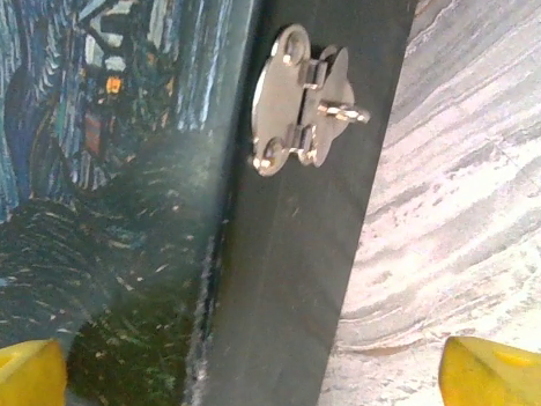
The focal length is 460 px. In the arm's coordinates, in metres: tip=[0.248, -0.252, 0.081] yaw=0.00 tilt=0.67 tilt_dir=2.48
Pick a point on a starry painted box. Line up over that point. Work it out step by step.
Starry painted box: pixel (67, 191)
Spot straight below the gripper: (250, 365)
Offset right in the picture ≈ -0.027 m
Offset up in the picture ≈ 0.036 m
Picture right, in the arm's axes = (cos(yaw), sin(yaw)) = (cos(0.00), sin(0.00)) = (1.000, 0.000)
Picture up, in the arm's axes = (-sin(yaw), cos(yaw)) = (0.000, 1.000)
Move = offset right × picture right + offset up × picture up = -0.027 × (1.000, 0.000) + 0.036 × (0.000, 1.000) = (-0.027, 0.036) m
Goal = tip + move = (0.248, -0.252) + (-0.027, 0.036) = (0.221, -0.216) m
Distance to move = √((-0.027)² + 0.036²) = 0.045 m
Lined up before the move (within 0.02 m)? 0.045 ≥ 0.02, so no
